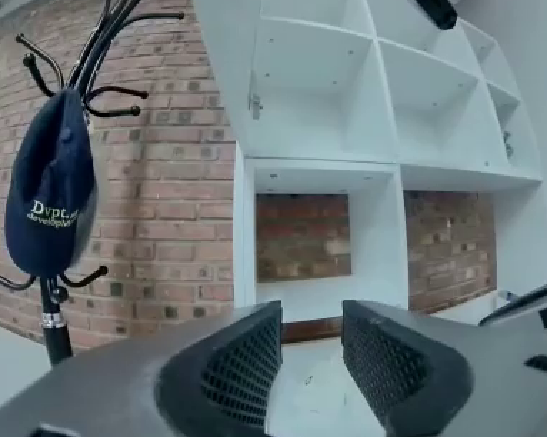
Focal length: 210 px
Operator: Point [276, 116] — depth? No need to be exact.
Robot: about 60 centimeters
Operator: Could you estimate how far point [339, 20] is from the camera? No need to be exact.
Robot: about 56 centimeters
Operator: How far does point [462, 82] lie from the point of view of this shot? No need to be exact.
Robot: about 43 centimeters
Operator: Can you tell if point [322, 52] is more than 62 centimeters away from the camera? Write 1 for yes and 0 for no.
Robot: 0
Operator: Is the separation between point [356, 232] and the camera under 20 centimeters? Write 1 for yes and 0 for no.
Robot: 0
